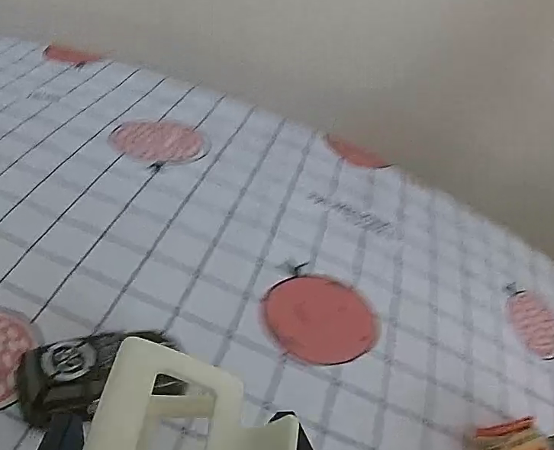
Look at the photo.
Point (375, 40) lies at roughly 445 mm from the camera.
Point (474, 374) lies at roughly 267 mm from the camera.
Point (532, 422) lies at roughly 235 mm from the camera.
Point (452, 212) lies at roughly 405 mm from the camera.
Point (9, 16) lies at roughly 490 mm from the camera.
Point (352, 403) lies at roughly 223 mm from the camera.
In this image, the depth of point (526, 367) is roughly 292 mm.
